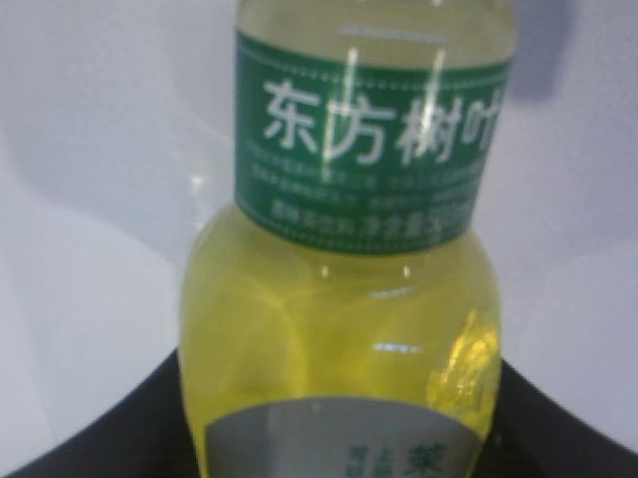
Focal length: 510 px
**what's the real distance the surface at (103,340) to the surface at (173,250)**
4.1 cm

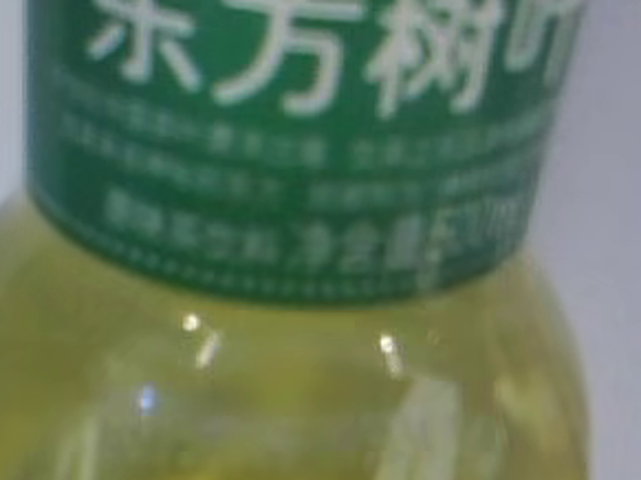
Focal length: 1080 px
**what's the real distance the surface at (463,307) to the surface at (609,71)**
5.8 cm

